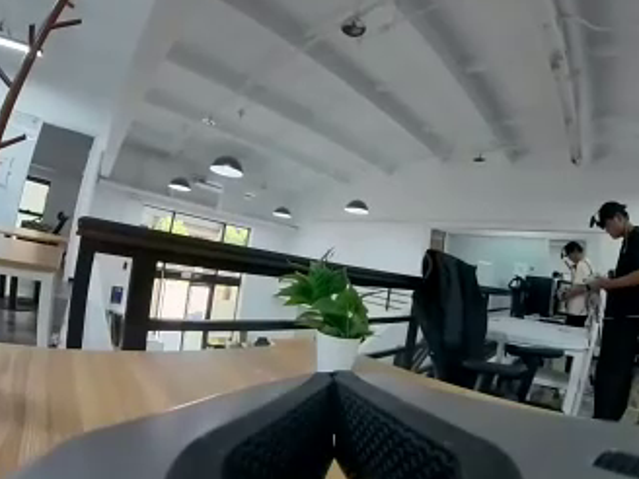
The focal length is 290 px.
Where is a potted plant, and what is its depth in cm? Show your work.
Location: (336, 312)
Endpoints: (306, 271), (354, 362)
Span in pixels = √((354 − 306)² + (362 − 271)²) = 103 px
Real span ≈ 24.1 cm
Depth = focal length × real span ÷ span in pixels = 290 × 24.1 ÷ 103 = 67.9 cm
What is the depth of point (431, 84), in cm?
378.9
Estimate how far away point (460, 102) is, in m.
4.04
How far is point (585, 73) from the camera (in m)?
2.41
